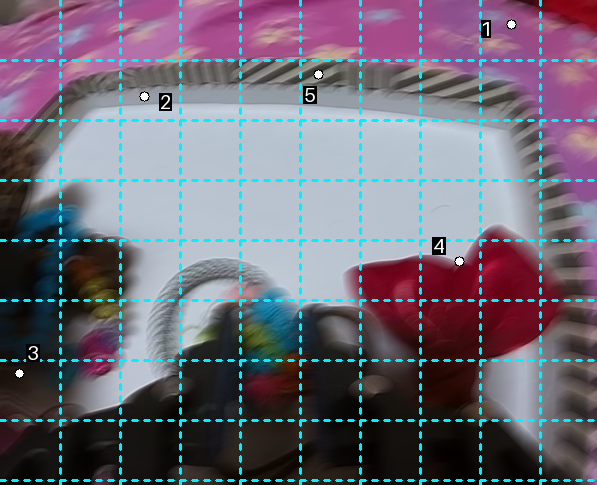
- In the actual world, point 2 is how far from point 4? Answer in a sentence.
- The straight-line distance between point 2 and point 4 is 0.242 m.
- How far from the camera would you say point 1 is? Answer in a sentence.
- In this image, the depth of point 1 is roughly 0.330 m.
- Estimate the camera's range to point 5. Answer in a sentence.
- The depth of point 5 is 0.208 m.
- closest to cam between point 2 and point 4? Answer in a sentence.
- Of point 2 and point 4, the camera is closer to point 4.
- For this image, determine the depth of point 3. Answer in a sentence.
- Looking through the camera, point 3 is about 0.136 m away.
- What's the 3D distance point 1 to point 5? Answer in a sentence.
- Point 1 and point 5 sit about 0.321 m from each other.
